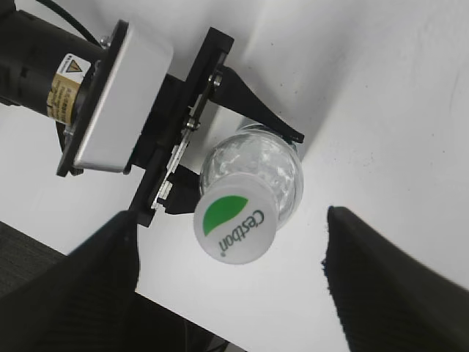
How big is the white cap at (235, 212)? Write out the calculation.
True size ≈ 3.3 cm
Endpoints: (235, 174), (235, 263)
Size in pixels = 263 - 174 = 89 px
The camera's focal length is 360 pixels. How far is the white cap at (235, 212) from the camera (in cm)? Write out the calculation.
Distance from the camera = focal length * true size / size in pixels = 360 * 3.3 / 89 = 13.3 cm
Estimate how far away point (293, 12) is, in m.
0.278
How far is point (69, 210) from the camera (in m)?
0.359
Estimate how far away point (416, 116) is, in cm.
27.7
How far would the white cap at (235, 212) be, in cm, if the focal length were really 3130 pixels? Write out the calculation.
Distance from the camera = focal length * true size / size in pixels = 3130 * 3.3 / 89 = 116.1 cm
